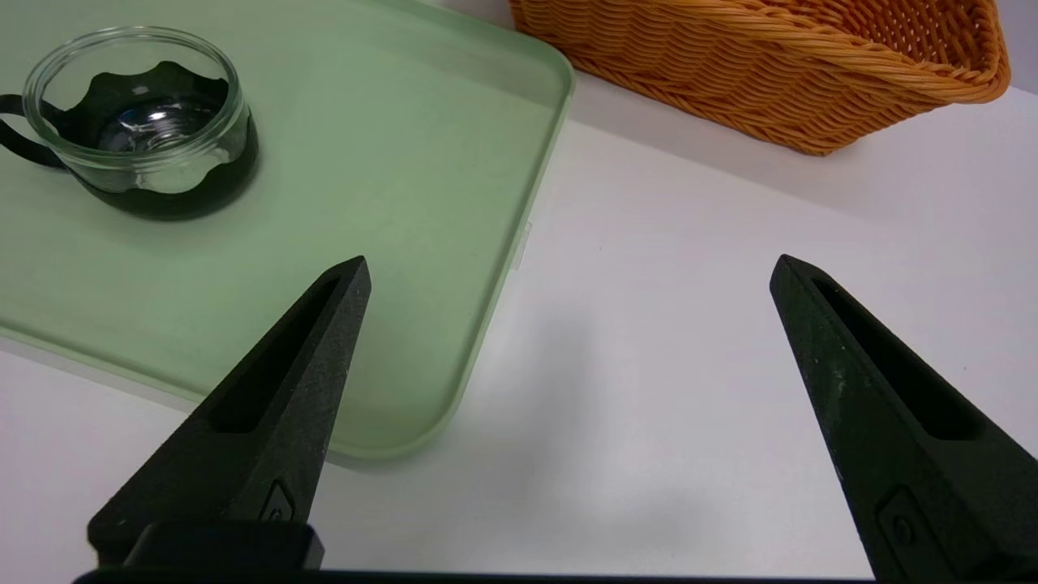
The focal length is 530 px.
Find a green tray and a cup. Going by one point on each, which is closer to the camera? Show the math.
Green tray: pixel (409, 98), depth ~ 30.4 cm
Cup: pixel (131, 106), depth ~ 23.8 cm
Comparison: 23.8 < 30.4
Closer: cup
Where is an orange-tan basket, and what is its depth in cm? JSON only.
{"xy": [808, 71], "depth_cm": 27.3}
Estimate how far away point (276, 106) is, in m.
0.285
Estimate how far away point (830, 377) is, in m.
0.092
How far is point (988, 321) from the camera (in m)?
0.297
